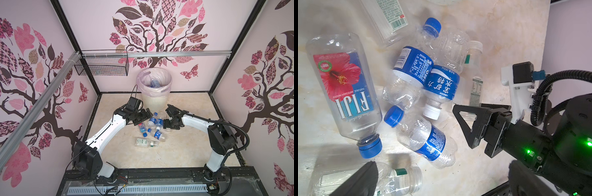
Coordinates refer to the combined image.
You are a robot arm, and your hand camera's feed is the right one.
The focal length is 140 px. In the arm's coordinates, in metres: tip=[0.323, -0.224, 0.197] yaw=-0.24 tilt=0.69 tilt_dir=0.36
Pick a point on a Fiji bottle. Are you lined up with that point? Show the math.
Fiji bottle: at (343, 87)
Going straight down, the gripper lands at: (380, 112)
Offset right in the picture ≈ -0.050 m
Offset up in the picture ≈ 0.046 m
Picture right, in the arm's axes = (cos(yaw), sin(yaw)) = (cos(-0.24), sin(-0.24)) = (0.971, -0.238)
Picture up, in the arm's axes = (-sin(yaw), cos(yaw)) = (0.238, 0.971)
Move = offset right × picture right + offset up × picture up = -0.050 × (0.971, -0.238) + 0.046 × (0.238, 0.971) = (-0.038, 0.057) m
Target = tip + move = (0.323, -0.224) + (-0.038, 0.057) = (0.285, -0.167) m
Distance to move = √((-0.038)² + 0.057²) = 0.069 m
Lined up (within 0.02 m)? 0.069 ≥ 0.02, so no
